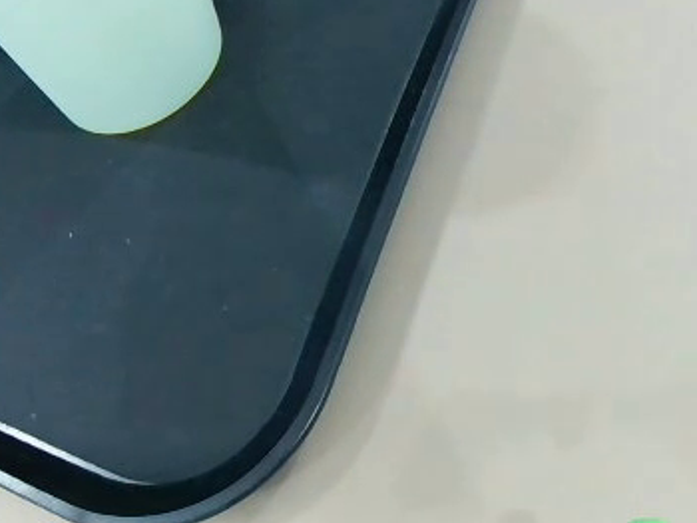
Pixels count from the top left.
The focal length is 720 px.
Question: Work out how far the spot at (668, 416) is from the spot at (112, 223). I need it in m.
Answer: Roughly 0.182 metres in a straight line.

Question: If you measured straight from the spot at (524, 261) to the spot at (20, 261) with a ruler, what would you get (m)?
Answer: Just about 0.166 metres.

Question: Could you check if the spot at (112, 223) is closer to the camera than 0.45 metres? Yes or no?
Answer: Yes

